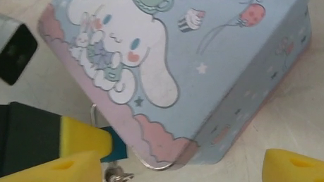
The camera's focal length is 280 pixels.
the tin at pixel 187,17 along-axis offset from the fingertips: 0.085 m
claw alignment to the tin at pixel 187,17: 0.004 m to the right and 0.025 m up
